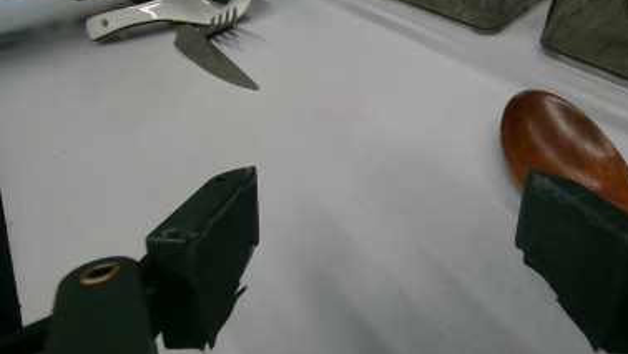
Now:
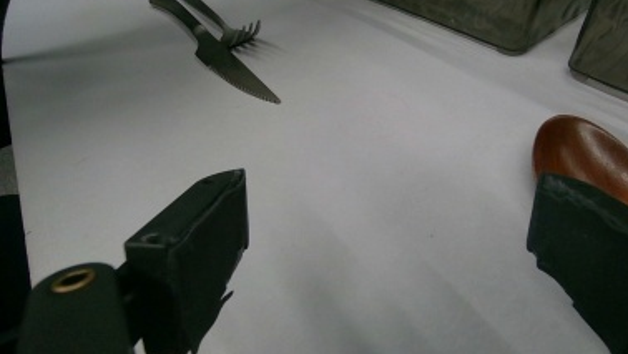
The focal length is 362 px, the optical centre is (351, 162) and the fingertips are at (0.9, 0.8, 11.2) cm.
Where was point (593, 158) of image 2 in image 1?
[559, 131]
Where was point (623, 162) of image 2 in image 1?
[588, 133]
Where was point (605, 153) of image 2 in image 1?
[570, 125]
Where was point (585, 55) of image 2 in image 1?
[556, 32]
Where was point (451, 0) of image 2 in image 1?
out of view
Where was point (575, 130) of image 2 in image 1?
[542, 104]
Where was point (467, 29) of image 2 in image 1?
[443, 10]
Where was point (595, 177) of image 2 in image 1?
[561, 148]
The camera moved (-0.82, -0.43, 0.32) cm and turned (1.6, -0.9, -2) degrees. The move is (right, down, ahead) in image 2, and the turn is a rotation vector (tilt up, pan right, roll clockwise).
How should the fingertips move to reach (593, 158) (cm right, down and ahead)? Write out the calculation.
Match in image 1: (559, 131)
Lens distortion: small
With the camera's turn undone = (559, 131) rotated by (-1.6, 0.9, 2) degrees = (567, 148)
Disparity in x = 567 - 593 = -26 px
Pixels from centre = 567 - 351 = 216 px
Depth = (focal length * move right - pixels from centre * move ahead) / disparity = (362 * (-0.82) - 216 * 0.32) / (-26) = (-296.84 - 69.12) / (-26) = -365.96 / (-26) = 14.1 cm
Right of the camera ~ 9.6 cm
Down from the camera ~ -0.2 cm
Offset = (right, down, depth) - fingertips = (9.6, -0.2, 14.1) - (0.9, 0.8, 11.2) = (8.7, -1.0, 2.9) cm
Would closing now pinch that exact spot? no
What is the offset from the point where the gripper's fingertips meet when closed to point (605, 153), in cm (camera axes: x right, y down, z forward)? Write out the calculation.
Match in image 1: (570, 125)
Lens distortion: small
With the camera's turn undone = (570, 125) rotated by (-1.6, 0.9, 2) degrees = (578, 143)
Disparity in x = 578 - 605 = -27 px
Pixels from centre = 578 - 351 = 227 px
Depth = (focal length * move right - pixels from centre * move ahead) / disparity = (362 * (-0.82) - 227 * 0.32) / (-27) = (-296.84 - 72.64) / (-27) = -369.48 / (-27) = 13.7 cm
Right of the camera = (x - centre x) * depth / focal length = (605 - 351) * 13.7 / 362 = 9.6 cm
Down from the camera = (y - centre y) * depth / focal length = (153 - 162) * 13.7 / 362 = -0.3 cm
Offset = (right, down, depth) - fingertips = (9.6, -0.3, 13.7) - (0.9, 0.8, 11.2) = (8.7, -1.1, 2.5) cm
Would closing now pinch that exact spot? no
